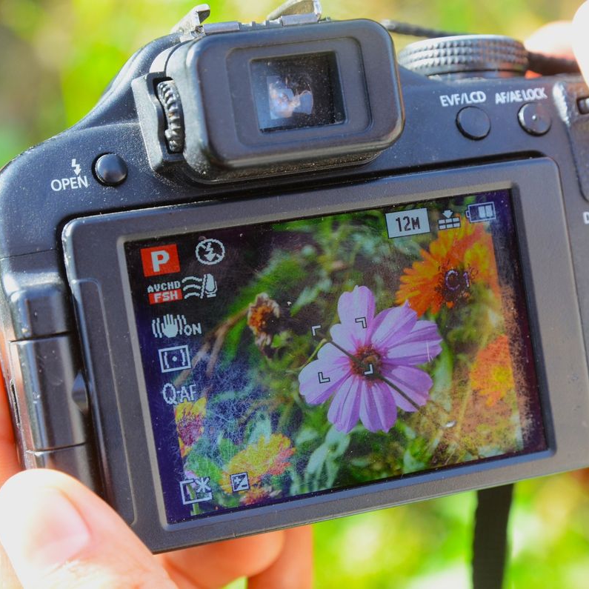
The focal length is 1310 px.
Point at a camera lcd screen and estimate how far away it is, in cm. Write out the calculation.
Location: (332, 350)
Opposite edges: (147, 386), (527, 318)
Size in the image = sqrt((527 - 147)^2 + (386 - 318)^2) = 386 px
True size: about 6.1 cm
Depth = focal length * true size / size in the image = 1310 * 6.1 / 386 = 20.7 cm
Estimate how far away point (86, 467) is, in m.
0.193
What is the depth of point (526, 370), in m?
0.217
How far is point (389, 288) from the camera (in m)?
0.209
